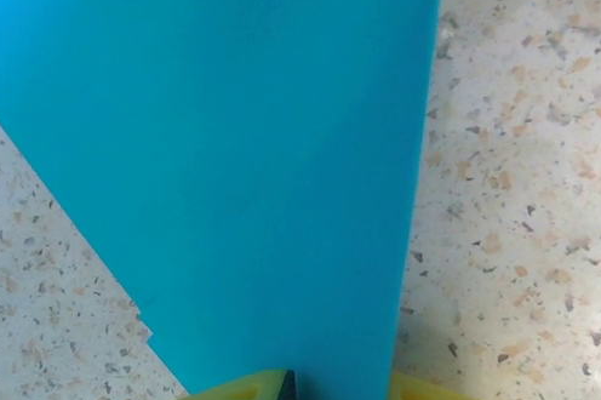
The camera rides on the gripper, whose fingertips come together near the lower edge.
Could you tell me the side and height adjustment to line the gripper up with the folded paper seen at (262, 171)? Answer: left: 0.5 inches / up: 1.5 inches
How far to go forward till I'm level with the folded paper seen at (262, 171)? Answer: 0.9 inches
